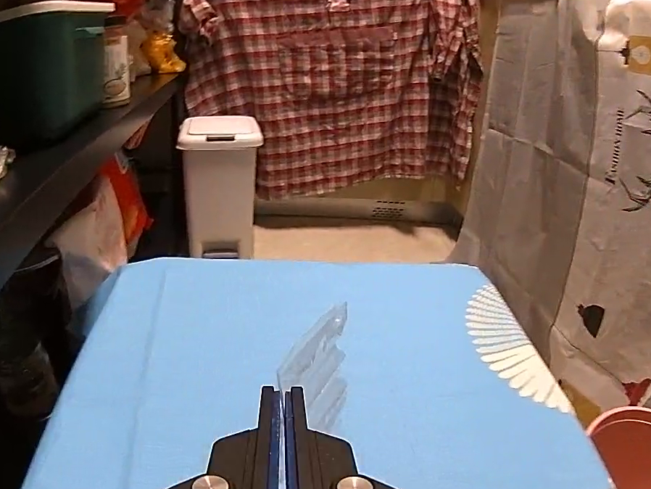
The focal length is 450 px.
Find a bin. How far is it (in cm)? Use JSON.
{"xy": [220, 147], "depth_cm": 93.7}
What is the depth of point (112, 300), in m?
0.46
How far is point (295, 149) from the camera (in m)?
1.18
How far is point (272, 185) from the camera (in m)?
1.23
